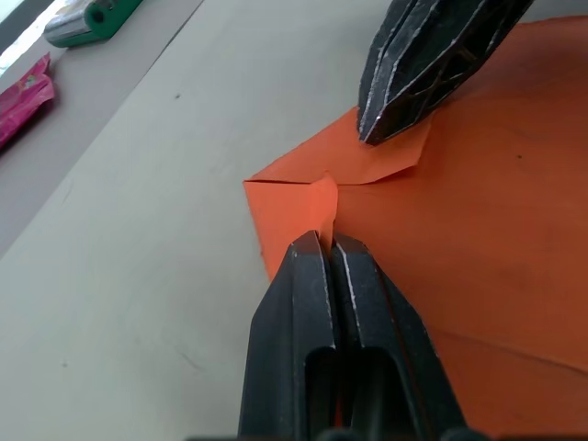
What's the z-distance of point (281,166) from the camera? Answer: Close to 5.5in.
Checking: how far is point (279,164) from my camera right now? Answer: Point (279,164) sits about 5.6in away.
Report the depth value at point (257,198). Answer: Point (257,198) sits about 5.4in away.
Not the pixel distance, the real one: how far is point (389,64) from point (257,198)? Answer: I'd say 2.5in.
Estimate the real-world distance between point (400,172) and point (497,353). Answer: About 2.3in.
